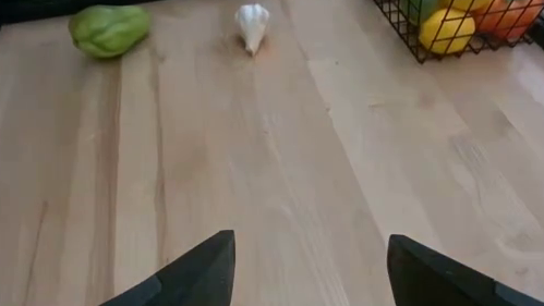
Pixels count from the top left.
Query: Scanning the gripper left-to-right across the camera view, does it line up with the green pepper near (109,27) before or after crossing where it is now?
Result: Before
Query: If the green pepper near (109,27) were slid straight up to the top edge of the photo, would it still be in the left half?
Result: Yes
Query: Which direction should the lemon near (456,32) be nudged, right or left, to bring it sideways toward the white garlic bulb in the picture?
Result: Left
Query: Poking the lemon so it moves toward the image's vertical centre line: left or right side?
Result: Right
